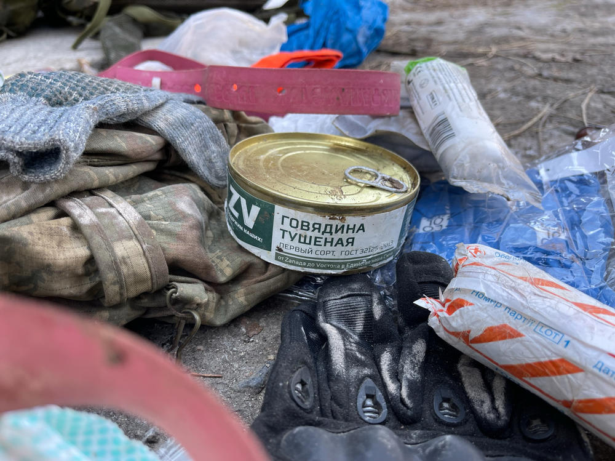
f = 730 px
Before I do anything, I need to know how wide the canned meat tin is.
9.9 cm.
Would a ruler show the red plastic object at <268, 87> as wider than 4 cm?
No.
Find the distance between the red plastic object at <268, 87> and the camera.
43.6 cm.
